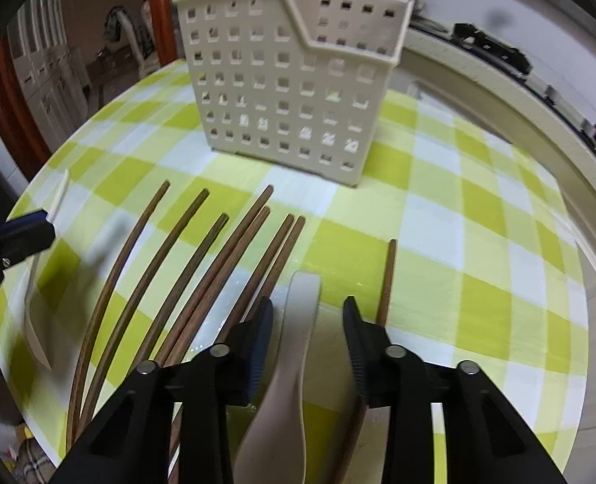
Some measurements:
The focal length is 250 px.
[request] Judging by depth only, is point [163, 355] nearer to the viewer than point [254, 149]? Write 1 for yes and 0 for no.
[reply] 1
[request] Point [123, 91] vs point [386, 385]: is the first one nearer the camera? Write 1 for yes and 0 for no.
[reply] 0
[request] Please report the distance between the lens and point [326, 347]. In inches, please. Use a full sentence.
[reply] Measured from the camera, point [326, 347] is 5.1 inches away.
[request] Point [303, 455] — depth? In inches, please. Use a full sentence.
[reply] From where the picture was taken, point [303, 455] is about 3.4 inches away.
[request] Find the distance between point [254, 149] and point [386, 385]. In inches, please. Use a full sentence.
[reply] distance from point [254, 149] to point [386, 385] is roughly 7.5 inches
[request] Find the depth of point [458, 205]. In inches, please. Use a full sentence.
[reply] In this image, the depth of point [458, 205] is roughly 7.5 inches.
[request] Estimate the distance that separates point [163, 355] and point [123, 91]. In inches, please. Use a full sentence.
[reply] The distance of point [163, 355] from point [123, 91] is about 142.6 inches.
